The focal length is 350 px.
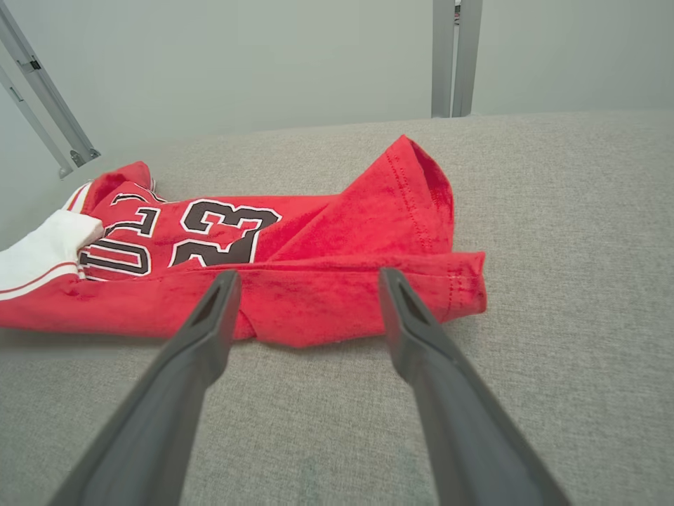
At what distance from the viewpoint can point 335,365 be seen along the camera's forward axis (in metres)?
0.21

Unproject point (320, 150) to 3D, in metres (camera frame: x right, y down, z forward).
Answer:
(-0.019, -0.119, 0.401)

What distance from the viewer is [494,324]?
0.21 metres

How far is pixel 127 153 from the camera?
1.718 feet

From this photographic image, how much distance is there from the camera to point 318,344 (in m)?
0.20

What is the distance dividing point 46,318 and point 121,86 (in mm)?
827

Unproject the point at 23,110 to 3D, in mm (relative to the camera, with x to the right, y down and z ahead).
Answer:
(-776, -356, 753)

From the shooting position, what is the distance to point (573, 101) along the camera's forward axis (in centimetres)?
64.7

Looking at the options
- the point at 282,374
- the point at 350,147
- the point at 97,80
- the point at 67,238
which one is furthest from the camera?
the point at 97,80

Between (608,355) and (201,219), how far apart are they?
28.1 centimetres

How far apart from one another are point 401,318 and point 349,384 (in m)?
0.12

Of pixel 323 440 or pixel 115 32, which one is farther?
pixel 115 32

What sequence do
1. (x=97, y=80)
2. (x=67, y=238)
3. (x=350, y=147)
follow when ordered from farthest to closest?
(x=97, y=80) > (x=350, y=147) > (x=67, y=238)

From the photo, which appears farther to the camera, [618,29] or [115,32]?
[115,32]

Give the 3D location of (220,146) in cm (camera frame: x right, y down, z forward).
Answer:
(-16.2, -14.8, 46.5)

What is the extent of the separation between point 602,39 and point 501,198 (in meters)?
0.51

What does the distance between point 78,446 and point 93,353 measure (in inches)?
2.56

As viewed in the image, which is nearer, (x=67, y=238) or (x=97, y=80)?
(x=67, y=238)

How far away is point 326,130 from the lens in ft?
1.49

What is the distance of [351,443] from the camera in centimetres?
17.9

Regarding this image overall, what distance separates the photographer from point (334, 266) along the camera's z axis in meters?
0.20

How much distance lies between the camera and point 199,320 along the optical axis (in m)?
0.08

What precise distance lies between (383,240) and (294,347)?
0.09 metres
